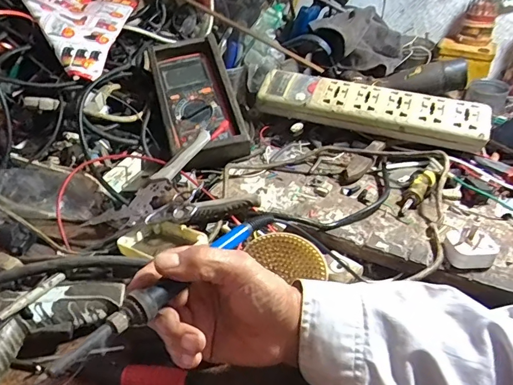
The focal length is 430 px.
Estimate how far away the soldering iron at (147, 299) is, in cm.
31.3
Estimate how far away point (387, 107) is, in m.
0.65
